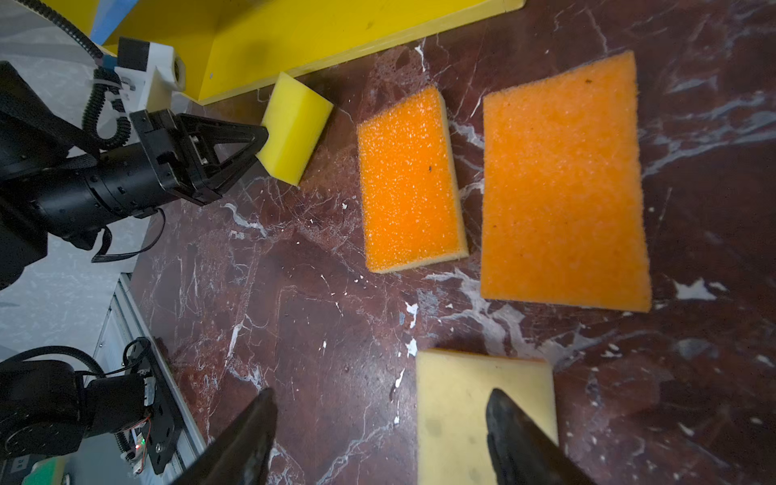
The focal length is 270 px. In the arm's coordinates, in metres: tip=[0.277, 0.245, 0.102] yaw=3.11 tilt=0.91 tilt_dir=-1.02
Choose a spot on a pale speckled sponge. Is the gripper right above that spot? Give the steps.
Pale speckled sponge: pixel (459, 378)
Going straight down, the gripper lands at: (448, 369)
Error right in the image ≈ 0.006 m
Error up in the image ≈ -0.004 m
Image right, in the arm's axes = (cos(yaw), sin(yaw)) = (cos(3.11), sin(3.11)) = (-1.000, 0.032)
Image up, in the arm's axes = (-sin(yaw), cos(yaw)) = (-0.032, -1.000)
Move = error right · image right + error up · image up = 0.006 · (-1.000, 0.032) + (-0.004) · (-0.032, -1.000) = (-0.006, 0.004) m
Target = tip + move = (0.277, 0.245) + (-0.006, 0.004) = (0.271, 0.249) m
Distance to move = √((-0.006)² + 0.004²) = 0.007 m
Lined up (within 0.02 m)? 0.007 < 0.02, so yes
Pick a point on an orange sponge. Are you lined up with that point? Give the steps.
Orange sponge: pixel (564, 246)
Going straight down, the gripper lands at: (448, 369)
Error right in the image ≈ 0.062 m
Error up in the image ≈ 0.057 m
Image right, in the arm's axes = (cos(yaw), sin(yaw)) = (cos(3.11), sin(3.11)) = (-1.000, 0.032)
Image up, in the arm's axes = (-sin(yaw), cos(yaw)) = (-0.032, -1.000)
Move = error right · image right + error up · image up = 0.062 · (-1.000, 0.032) + 0.057 · (-0.032, -1.000) = (-0.064, -0.055) m
Target = tip + move = (0.277, 0.245) + (-0.064, -0.055) = (0.213, 0.190) m
Distance to move = √((-0.064)² + (-0.055)²) = 0.084 m
Lined up (within 0.02 m)? 0.084 ≥ 0.02, so no
